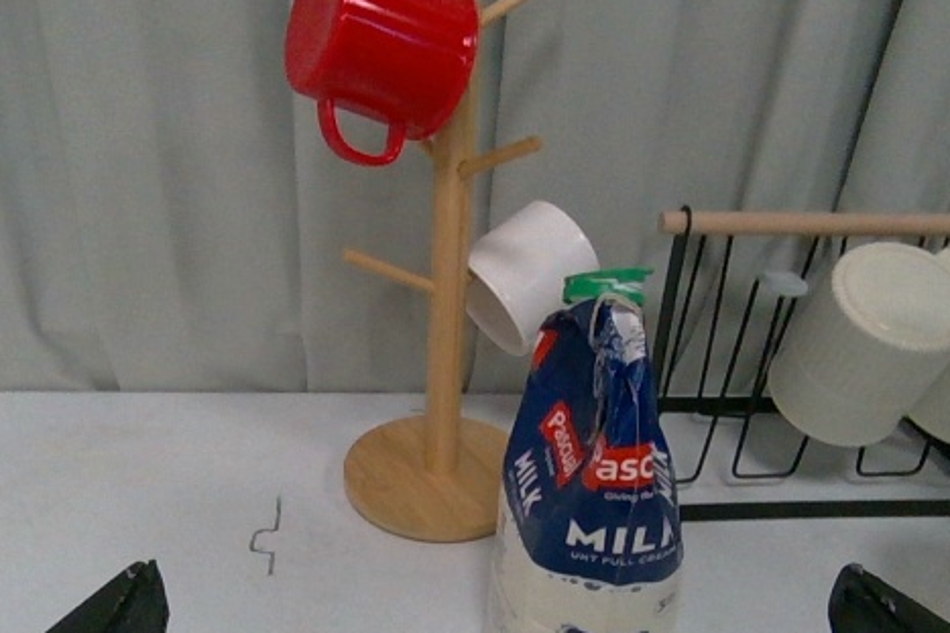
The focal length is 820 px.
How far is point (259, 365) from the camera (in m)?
0.612
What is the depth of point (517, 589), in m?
0.336
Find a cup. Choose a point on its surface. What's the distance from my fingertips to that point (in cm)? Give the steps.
Where the fingertips would meet: at (480, 570), depth ≈ 10.2 cm
Cup: at (379, 35), depth ≈ 35.7 cm
Ahead = object depth − fingertip depth = 35.7 − 10.2 = 25.5 cm
Right of the fingertips ≈ -2.2 cm
Down from the fingertips ≈ -18.2 cm
Total distance = √(ahead² + right² + down²) = √(25.5² + (-2.2)² + (-18.2)²) = 31.4 cm
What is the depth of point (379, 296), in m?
0.572
